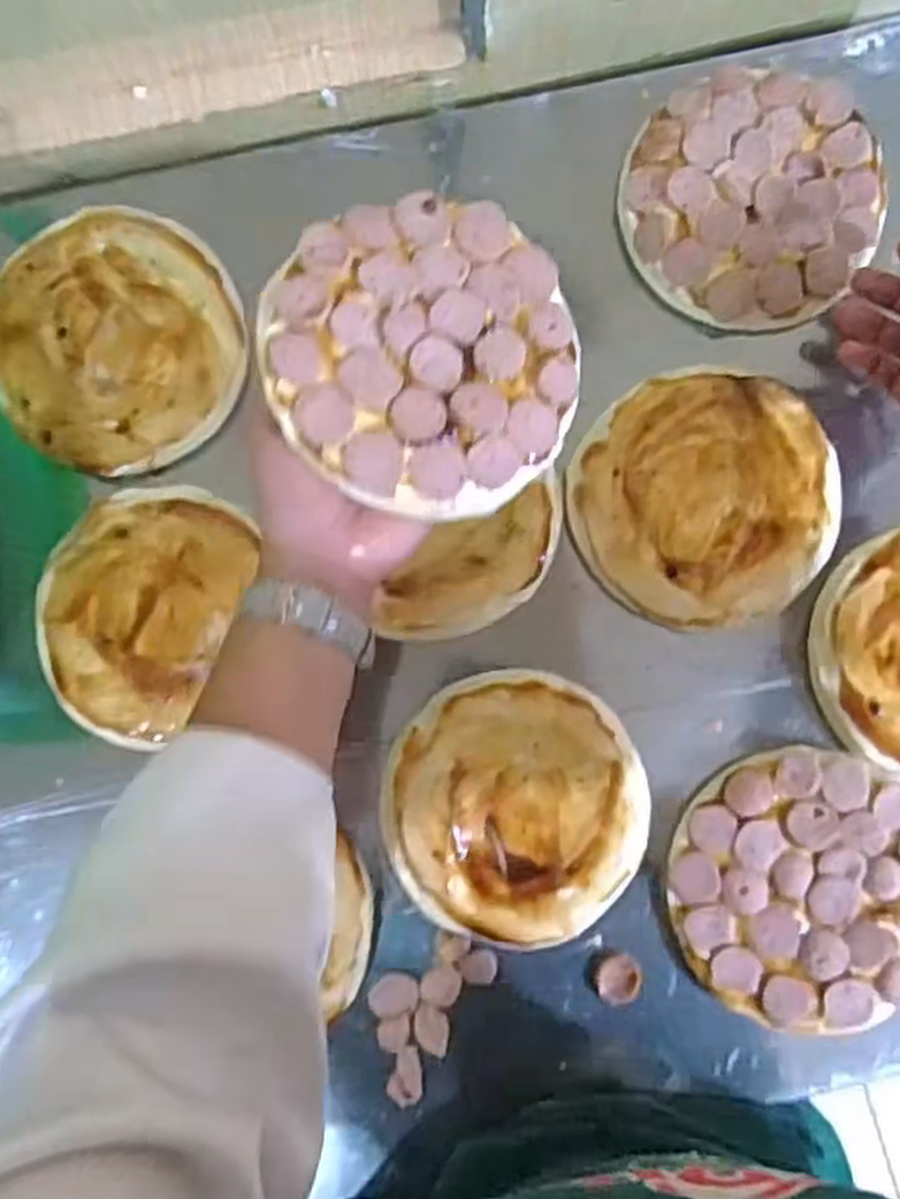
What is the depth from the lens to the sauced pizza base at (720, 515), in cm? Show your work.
Edge pixels: (565, 500), (841, 500)
Physical span across the view ≈ 15.7 cm
Span in pixels = 841 - 565 = 276 px
Focal length ≈ 920 px
Distance = focal length * physical span / span in pixels = 920 * 15.7 / 276 = 52.3 cm
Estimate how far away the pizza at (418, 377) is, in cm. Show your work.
Edge pixels: (424, 192), (424, 522)
Physical span across the view ≈ 15.1 cm
Span in pixels = 522 - 192 = 330 px
Distance = focal length * physical span / span in pixels = 920 * 15.1 / 330 = 42.1 cm
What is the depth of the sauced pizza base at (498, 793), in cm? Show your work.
Edge pixels: (514, 669), (514, 949)
Physical span across the view ≈ 15.6 cm
Span in pixels = 949 - 669 = 280 px
Distance = focal length * physical span / span in pixels = 920 * 15.6 / 280 = 51.3 cm
